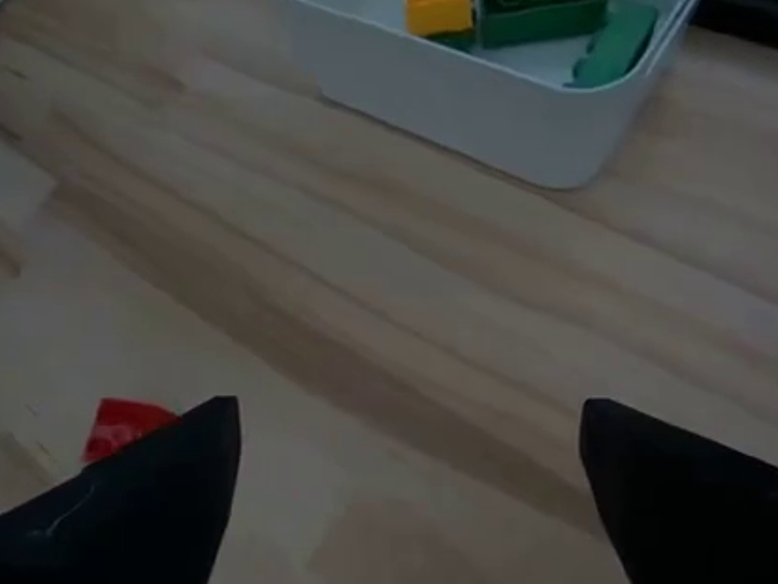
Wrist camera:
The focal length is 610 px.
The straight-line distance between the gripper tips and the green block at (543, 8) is 292 millimeters.
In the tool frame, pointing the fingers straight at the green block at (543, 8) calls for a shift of 86 millimeters right and 95 millimeters up.
